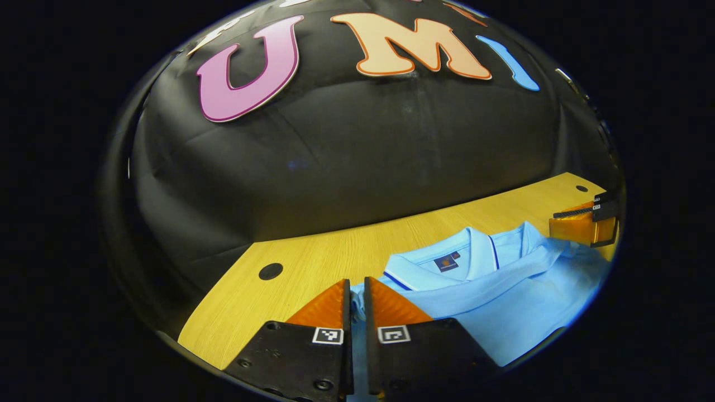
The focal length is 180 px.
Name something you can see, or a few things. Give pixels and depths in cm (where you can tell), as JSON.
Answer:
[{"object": "light blue polo shirt", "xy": [503, 296]}, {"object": "wooden table", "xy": [313, 257], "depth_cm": 30.0}]

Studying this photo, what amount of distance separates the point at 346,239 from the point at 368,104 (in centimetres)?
28.8

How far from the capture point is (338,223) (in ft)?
1.221

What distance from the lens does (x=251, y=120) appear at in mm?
272

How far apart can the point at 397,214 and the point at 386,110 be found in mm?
233

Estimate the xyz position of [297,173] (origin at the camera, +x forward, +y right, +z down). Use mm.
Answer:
(321, -114, -68)

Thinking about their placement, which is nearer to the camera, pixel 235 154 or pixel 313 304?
pixel 313 304

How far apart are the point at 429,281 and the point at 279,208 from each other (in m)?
0.319

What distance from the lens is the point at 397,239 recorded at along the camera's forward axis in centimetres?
30.0

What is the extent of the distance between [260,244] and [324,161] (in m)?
0.281

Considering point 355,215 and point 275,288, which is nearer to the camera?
point 275,288

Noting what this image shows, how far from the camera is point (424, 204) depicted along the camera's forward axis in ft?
1.165

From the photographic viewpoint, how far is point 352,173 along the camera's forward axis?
0.323 meters

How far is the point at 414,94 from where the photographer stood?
25.3 centimetres

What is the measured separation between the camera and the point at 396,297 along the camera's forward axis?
4.27 inches

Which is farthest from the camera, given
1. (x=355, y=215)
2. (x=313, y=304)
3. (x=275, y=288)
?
(x=355, y=215)

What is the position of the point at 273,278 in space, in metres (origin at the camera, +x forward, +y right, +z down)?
(0.256, -0.143, 0.141)

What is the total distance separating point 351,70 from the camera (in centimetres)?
23.5
